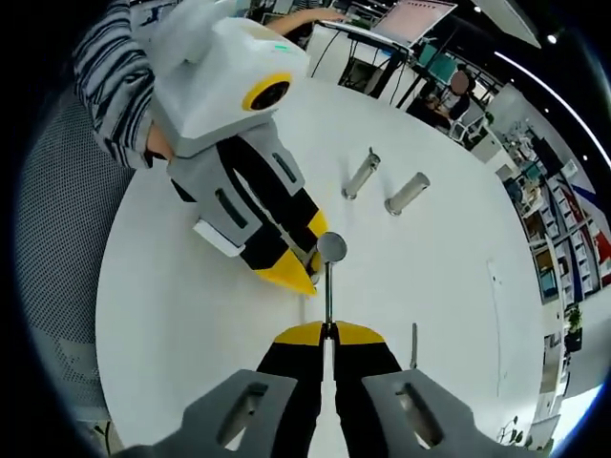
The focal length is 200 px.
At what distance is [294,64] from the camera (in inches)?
2.67

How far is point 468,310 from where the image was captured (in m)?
0.22

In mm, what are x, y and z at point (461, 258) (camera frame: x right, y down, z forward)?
(231, 39, 263)

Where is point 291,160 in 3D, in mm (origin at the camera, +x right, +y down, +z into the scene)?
(-19, -54, 144)

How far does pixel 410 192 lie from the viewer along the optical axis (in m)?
0.21

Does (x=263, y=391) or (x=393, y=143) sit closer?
(x=263, y=391)

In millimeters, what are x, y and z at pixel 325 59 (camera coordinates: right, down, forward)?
(75, -1642, 1383)

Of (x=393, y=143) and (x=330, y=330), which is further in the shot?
(x=393, y=143)

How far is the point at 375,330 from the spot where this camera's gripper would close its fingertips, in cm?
7.6

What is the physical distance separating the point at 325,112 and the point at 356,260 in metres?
0.27

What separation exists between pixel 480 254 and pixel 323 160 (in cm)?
33.6

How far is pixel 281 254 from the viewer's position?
0.12m

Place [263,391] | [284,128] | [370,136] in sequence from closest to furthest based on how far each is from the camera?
[263,391] < [284,128] < [370,136]

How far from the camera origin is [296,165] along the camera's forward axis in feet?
0.48

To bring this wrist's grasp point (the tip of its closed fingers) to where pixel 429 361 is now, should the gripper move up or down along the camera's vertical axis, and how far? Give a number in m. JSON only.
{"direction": "down", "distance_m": 0.084}

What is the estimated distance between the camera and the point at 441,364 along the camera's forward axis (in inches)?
6.77

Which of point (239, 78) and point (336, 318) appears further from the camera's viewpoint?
point (336, 318)

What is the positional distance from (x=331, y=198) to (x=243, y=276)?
0.415 ft

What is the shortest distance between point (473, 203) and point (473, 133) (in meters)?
3.34

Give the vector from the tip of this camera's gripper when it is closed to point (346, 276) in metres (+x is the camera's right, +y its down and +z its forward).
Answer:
(0.023, -0.021, 0.063)

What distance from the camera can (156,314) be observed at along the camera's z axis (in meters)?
0.12

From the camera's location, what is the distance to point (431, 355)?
17.5 centimetres

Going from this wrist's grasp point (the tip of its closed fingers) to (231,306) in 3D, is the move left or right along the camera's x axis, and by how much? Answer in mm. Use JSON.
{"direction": "left", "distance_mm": 72}

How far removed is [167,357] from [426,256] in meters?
0.30

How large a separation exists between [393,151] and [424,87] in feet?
6.94

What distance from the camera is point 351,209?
22.8 centimetres

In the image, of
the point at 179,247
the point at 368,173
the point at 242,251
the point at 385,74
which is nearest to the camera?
the point at 242,251
